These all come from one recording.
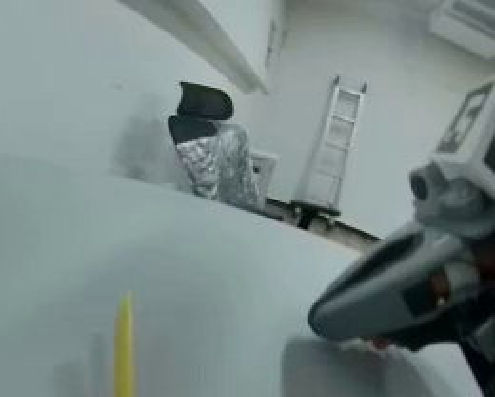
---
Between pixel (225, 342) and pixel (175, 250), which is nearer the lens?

pixel (225, 342)

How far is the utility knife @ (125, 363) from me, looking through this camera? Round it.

10 centimetres

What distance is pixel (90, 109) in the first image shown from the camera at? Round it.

98 centimetres

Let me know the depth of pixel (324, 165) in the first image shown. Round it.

418 centimetres

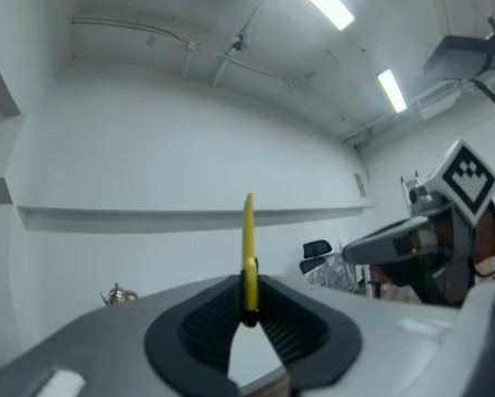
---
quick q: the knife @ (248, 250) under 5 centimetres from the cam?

no

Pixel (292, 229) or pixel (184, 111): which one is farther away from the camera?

pixel (292, 229)

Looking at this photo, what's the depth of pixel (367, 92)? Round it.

217 centimetres

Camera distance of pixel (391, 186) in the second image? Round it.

313 centimetres

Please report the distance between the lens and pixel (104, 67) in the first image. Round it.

100 centimetres

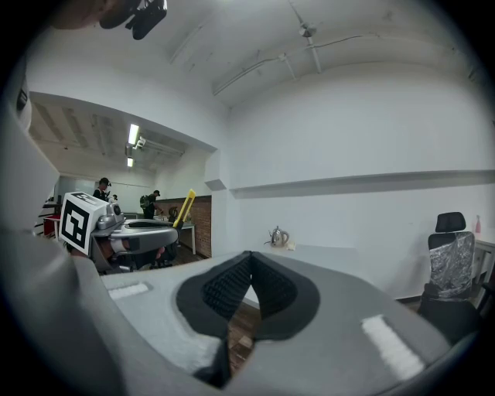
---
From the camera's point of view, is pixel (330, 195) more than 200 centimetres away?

no

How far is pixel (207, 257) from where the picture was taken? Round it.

215 centimetres

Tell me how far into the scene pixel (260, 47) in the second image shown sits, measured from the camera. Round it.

149 centimetres

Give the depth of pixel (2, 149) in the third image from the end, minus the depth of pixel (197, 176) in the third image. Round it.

-174 centimetres

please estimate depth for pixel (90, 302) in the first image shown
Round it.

15 centimetres

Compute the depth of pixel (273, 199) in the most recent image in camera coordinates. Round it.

142 centimetres

